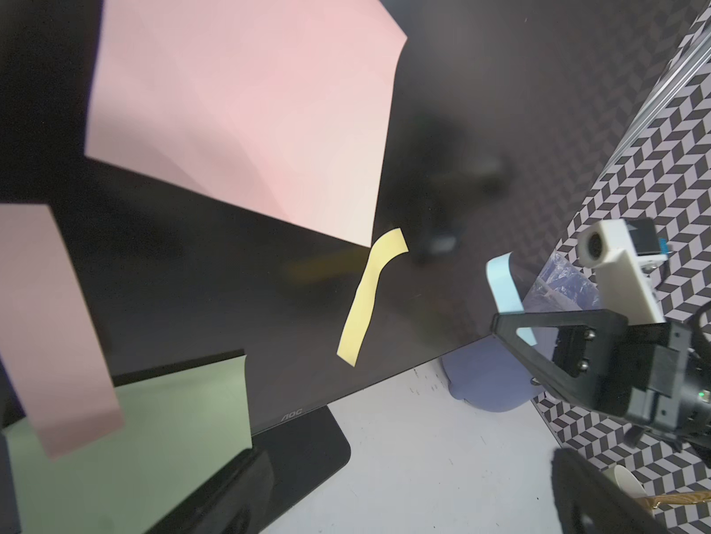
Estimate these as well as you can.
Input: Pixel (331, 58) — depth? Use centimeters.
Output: ~10.4 cm
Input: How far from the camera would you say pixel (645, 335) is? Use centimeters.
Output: ~17.1 cm
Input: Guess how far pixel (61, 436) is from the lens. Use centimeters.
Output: ~11.6 cm
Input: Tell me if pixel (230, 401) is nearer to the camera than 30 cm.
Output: yes
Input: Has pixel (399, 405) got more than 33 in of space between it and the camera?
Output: no
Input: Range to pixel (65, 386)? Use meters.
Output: ~0.112 m
